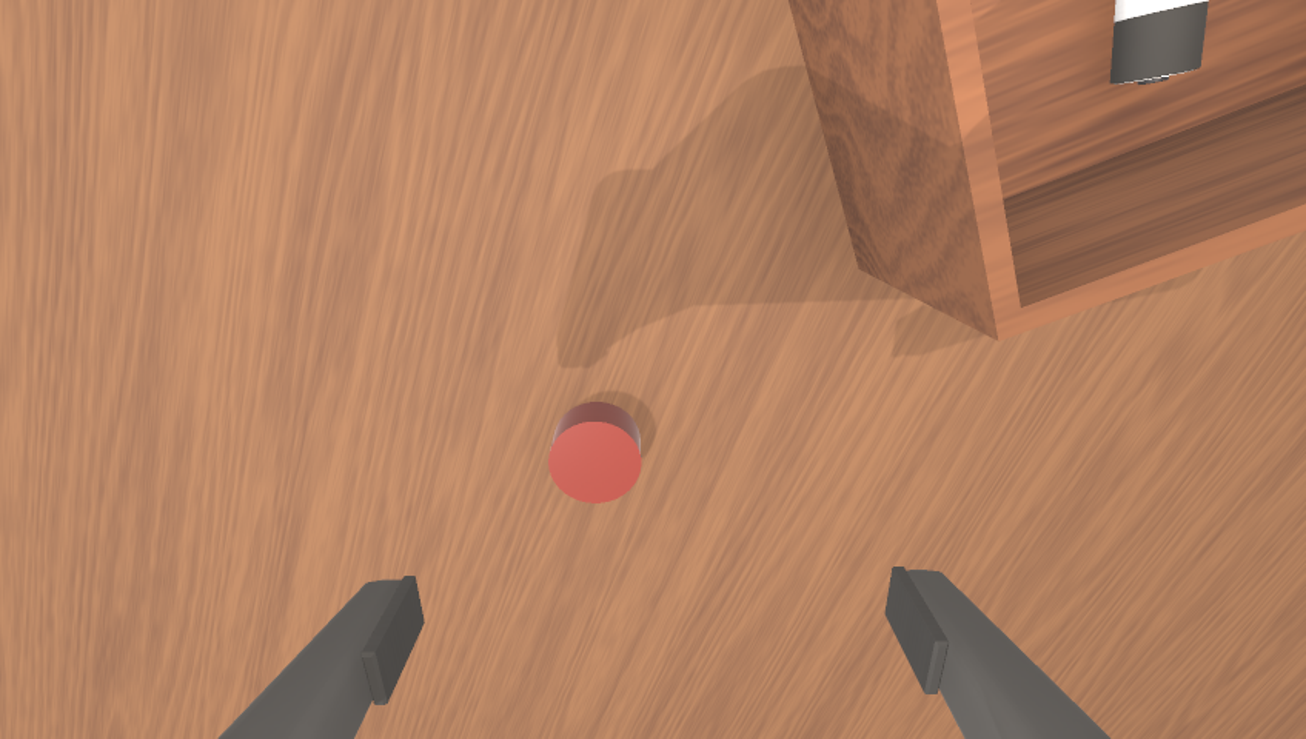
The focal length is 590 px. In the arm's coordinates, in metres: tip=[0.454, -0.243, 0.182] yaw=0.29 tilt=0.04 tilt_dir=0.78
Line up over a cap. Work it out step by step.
Cap: pixel (595, 453)
Spot straight below the gripper: (643, 408)
Error right in the picture ≈ -0.016 m
Error up in the picture ≈ -0.007 m
Picture right, in the arm's axes = (cos(yaw), sin(yaw)) = (cos(0.29), sin(0.29)) = (0.958, 0.286)
Picture up, in the arm's axes = (-sin(yaw), cos(yaw)) = (-0.286, 0.958)
Move = error right × picture right + error up × picture up = -0.016 × (0.958, 0.286) + (-0.007) × (-0.286, 0.958) = (-0.013, -0.011) m
Target = tip + move = (0.454, -0.243) + (-0.013, -0.011) = (0.441, -0.254) m
Distance to move = √((-0.013)² + (-0.011)²) = 0.017 m
Lined up already (within 0.02 m)? 0.017 < 0.02, so yes
